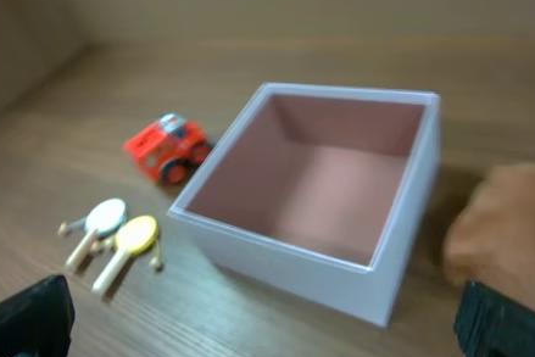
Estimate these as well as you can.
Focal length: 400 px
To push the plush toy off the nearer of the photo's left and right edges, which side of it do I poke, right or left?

left

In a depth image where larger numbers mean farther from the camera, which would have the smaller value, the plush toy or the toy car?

the plush toy

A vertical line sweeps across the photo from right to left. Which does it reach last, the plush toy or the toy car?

the toy car

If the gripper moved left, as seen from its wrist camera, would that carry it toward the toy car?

yes

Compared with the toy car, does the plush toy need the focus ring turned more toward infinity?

no

